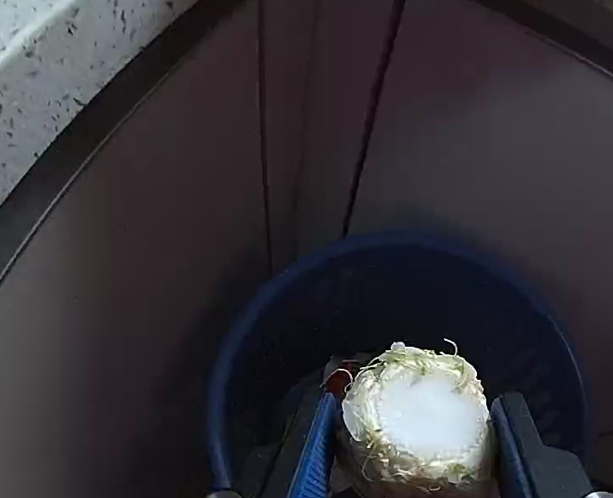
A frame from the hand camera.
Q: Is the cut vegetable stump seen at (x=417, y=426) set back farther from the camera than the blue bin seen at (x=238, y=383)? (Y/N)
A: N.
Q: What distance separates the spot at pixel (x=399, y=109) from the camera?
A: 0.298 m.
Q: Distance, the blue bin seen at (x=238, y=383) to the spot at pixel (x=576, y=341)?
A: 0.280 m.
Q: Is the spot at pixel (x=526, y=29) more distant from the camera than 0.1 m? (Y/N)
A: Y.
